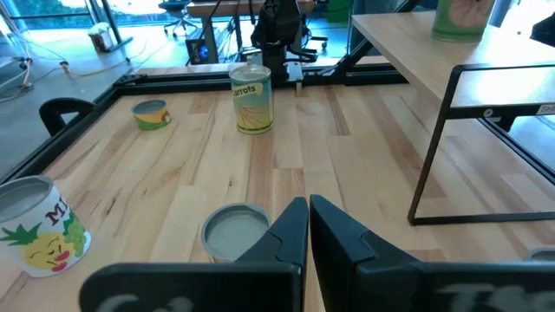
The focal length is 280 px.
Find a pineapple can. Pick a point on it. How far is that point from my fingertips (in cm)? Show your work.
Where the fingertips would meet: at (306, 208), depth ≈ 11.0 cm
Pineapple can: at (45, 237), depth ≈ 26.5 cm
Forward = object depth − fingertip depth = 26.5 − 11.0 = 15.5 cm
Right of the fingertips ≈ -23.4 cm
Down from the fingertips ≈ 5.6 cm
Total distance = √(forward² + right² + down²) = √(15.5² + (-23.4)² + 5.6²) = 28.6 cm
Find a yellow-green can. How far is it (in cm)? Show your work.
Pixel: (251, 83)
Edge pixels: (249, 65), (254, 133)
Size in the image = √((254 − 249)² + (133 − 65)²) = 68 px
True size ≈ 11.3 cm
Depth = focal length × true size ÷ size in the image = 280 × 11.3 ÷ 68 = 46.5 cm
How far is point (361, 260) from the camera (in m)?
0.06
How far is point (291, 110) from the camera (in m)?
0.55
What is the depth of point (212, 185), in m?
0.39
